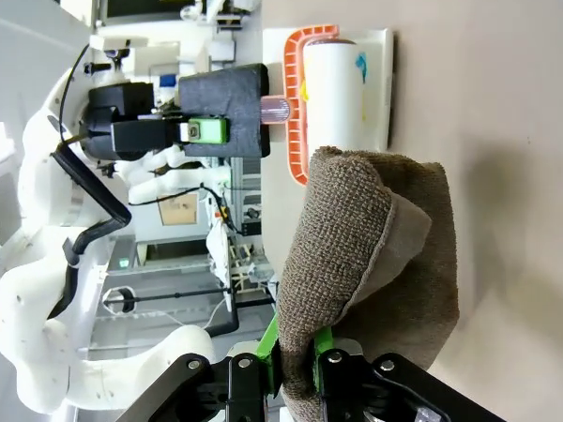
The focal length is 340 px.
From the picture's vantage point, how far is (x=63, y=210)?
13.43 inches

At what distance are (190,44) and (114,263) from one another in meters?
3.56

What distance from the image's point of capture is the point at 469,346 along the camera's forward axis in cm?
20.3

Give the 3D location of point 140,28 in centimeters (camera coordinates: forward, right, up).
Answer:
(435.6, -212.9, 275.3)

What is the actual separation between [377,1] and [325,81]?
11.0 cm

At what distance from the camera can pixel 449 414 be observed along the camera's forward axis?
7.6cm

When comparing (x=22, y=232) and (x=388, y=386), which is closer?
(x=388, y=386)

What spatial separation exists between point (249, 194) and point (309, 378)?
201.9cm

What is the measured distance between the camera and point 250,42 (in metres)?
3.79

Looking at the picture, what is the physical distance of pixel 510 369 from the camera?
0.538 feet

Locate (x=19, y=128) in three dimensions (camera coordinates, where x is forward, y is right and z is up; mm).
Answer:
(2487, -2470, 796)

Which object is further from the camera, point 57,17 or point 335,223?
point 57,17

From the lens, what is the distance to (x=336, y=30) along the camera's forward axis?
24.6 cm

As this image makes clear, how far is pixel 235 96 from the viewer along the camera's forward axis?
0.30 metres

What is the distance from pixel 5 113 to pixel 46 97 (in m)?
0.99

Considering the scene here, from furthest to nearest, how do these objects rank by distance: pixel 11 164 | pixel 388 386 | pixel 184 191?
1. pixel 11 164
2. pixel 184 191
3. pixel 388 386

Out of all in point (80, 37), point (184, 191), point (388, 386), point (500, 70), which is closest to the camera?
point (388, 386)

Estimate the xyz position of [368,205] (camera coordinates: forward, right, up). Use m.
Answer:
(0.116, 0.030, 0.002)

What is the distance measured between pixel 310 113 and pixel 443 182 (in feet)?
0.44

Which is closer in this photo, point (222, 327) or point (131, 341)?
point (222, 327)

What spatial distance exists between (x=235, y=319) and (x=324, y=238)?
2.59 meters

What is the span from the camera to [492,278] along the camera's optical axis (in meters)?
0.18

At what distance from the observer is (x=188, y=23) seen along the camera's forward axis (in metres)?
4.50
